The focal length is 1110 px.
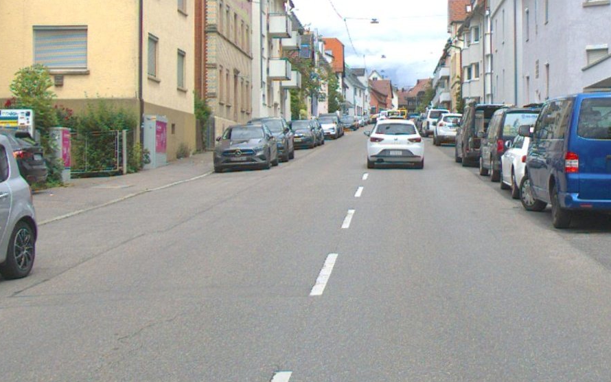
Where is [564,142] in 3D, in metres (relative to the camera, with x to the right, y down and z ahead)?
(3.73, -0.65, 15.72)

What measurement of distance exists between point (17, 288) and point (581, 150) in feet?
26.3

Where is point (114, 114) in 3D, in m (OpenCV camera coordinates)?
(-5.98, -2.33, 35.77)

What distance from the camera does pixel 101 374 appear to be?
6842 millimetres

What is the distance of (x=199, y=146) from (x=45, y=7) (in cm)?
1233

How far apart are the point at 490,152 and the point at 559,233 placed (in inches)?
556

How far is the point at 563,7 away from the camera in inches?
1612

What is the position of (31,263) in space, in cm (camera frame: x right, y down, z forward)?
(-285, 71, 1209)

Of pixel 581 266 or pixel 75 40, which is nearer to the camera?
pixel 581 266

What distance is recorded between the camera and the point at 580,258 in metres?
12.4

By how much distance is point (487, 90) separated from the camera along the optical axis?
78.7 m

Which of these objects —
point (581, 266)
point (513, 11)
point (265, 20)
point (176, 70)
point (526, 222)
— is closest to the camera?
point (581, 266)

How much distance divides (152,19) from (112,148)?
5.15 m

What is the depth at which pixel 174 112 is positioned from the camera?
1671 inches

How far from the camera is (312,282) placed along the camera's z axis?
423 inches

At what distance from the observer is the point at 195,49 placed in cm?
4682

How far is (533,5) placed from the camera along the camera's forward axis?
49.1 meters

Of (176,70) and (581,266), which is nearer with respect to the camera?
(581,266)

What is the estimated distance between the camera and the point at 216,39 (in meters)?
52.7

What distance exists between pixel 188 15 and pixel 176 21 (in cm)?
251

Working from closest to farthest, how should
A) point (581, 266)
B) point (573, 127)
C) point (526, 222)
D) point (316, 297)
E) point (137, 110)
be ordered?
1. point (316, 297)
2. point (581, 266)
3. point (573, 127)
4. point (526, 222)
5. point (137, 110)

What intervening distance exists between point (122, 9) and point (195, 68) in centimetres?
1031

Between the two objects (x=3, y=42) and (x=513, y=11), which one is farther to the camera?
(x=513, y=11)
